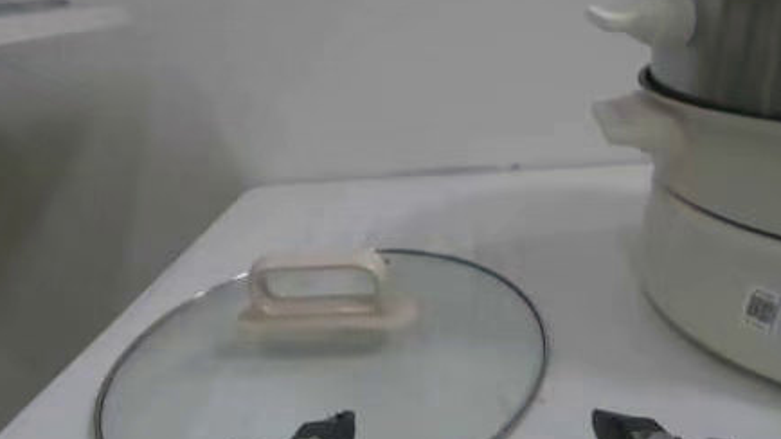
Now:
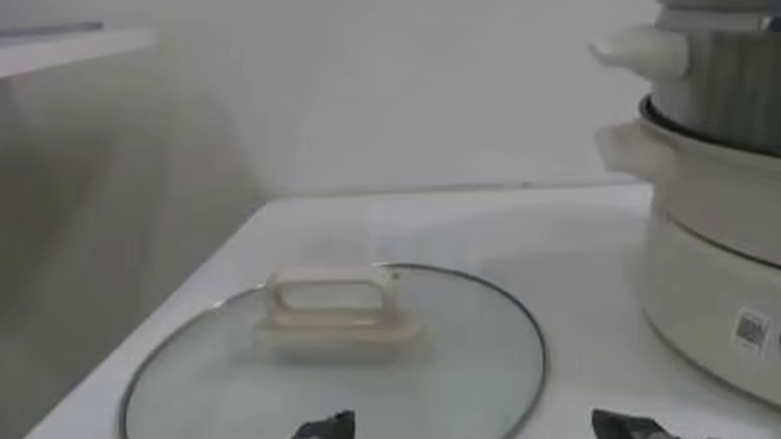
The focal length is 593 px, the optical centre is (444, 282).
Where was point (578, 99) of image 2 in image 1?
[568, 77]
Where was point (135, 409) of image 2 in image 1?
[112, 406]
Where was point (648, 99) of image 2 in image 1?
[648, 70]
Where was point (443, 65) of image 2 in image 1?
[429, 43]
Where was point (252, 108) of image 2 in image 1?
[231, 91]
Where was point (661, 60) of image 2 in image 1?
[666, 23]
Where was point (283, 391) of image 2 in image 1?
[270, 383]
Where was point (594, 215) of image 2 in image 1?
[587, 195]
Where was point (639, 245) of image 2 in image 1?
[635, 225]
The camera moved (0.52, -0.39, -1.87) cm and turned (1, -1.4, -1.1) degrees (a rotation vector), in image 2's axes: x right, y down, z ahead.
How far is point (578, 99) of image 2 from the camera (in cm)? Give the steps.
Match in image 1: (568, 77)
Lens distortion: small
Corrected for the turn = (568, 77) rotated by (-1, 1.4, 1.1) degrees = (586, 90)
Parallax in y = 90 − 99 = -9 px, too small to triangulate
Depth by eye ≈ 67.2 cm
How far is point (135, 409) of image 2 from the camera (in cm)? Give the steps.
Match in image 1: (112, 406)
Lens distortion: small
Corrected for the turn = (112, 406) rotated by (-1, 1.4, 1.1) degrees = (127, 409)
Parallax in x = 127 − 135 = -8 px, too small to triangulate
Depth by eye ≈ 38.2 cm
